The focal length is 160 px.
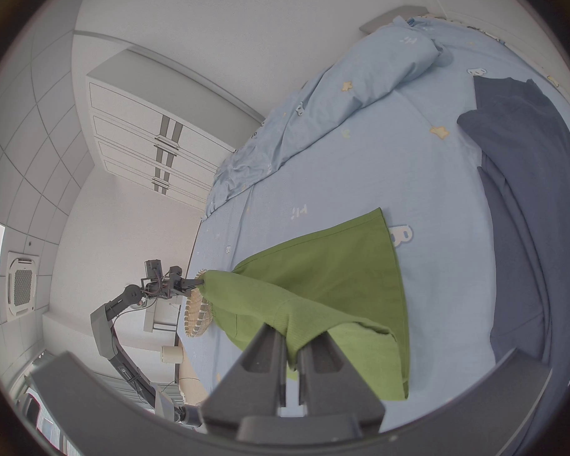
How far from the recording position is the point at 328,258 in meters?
0.28

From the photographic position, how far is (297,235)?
0.37 metres

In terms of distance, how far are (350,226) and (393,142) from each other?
18.7 centimetres

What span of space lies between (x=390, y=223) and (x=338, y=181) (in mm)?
149

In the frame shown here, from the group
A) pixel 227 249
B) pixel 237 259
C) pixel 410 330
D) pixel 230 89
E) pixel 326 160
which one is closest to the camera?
pixel 410 330

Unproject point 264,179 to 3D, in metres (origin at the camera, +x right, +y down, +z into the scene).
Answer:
(-0.080, -0.192, 0.624)

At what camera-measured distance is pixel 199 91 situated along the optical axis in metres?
1.05

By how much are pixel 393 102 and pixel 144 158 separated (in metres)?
2.12

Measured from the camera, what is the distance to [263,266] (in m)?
0.40

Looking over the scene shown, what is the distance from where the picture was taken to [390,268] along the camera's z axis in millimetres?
196

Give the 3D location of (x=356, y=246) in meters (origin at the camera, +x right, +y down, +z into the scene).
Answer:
(0.114, 0.030, 0.245)

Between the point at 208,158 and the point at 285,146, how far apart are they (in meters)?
1.15

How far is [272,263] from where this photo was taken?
1.249 ft

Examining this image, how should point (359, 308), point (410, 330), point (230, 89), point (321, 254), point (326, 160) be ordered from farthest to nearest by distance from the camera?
point (230, 89), point (326, 160), point (321, 254), point (359, 308), point (410, 330)

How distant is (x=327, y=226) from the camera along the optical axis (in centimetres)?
31.4

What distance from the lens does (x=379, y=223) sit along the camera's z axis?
0.23 metres

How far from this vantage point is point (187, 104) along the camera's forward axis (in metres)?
0.97

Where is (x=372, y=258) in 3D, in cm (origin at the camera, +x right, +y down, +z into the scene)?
(12.9, 4.5, 21.8)

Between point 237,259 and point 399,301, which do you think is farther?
point 237,259

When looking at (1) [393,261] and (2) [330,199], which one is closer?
(1) [393,261]

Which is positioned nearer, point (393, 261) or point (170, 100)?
point (393, 261)

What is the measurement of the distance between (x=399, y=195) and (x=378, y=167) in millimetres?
76

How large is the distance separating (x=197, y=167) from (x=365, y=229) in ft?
5.55
